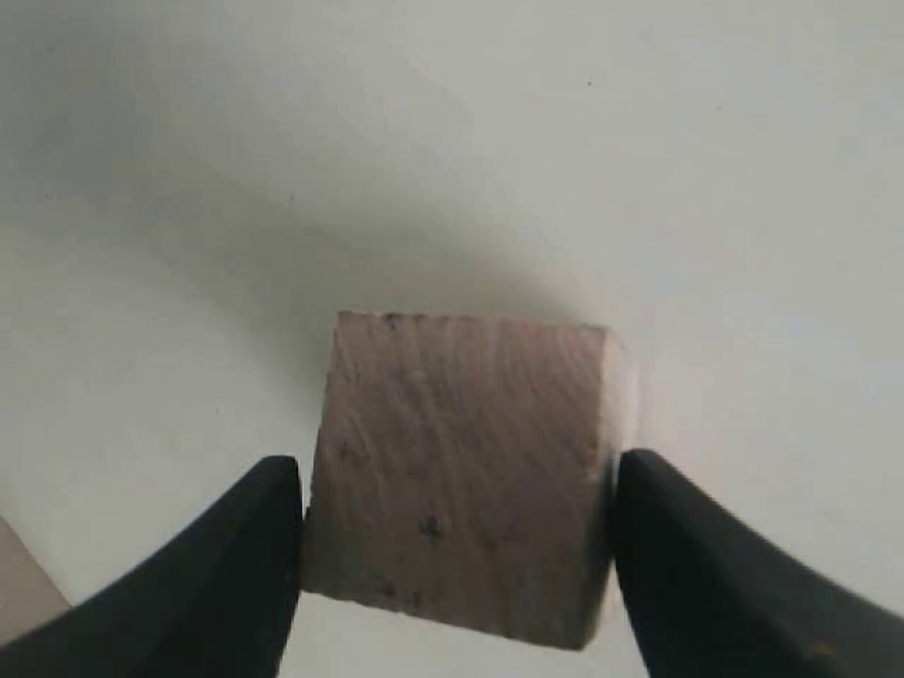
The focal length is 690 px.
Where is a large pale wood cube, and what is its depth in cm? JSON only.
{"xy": [472, 438], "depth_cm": 11.1}
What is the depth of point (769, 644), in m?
0.067
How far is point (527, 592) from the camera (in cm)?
10.6
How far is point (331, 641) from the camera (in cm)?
19.0
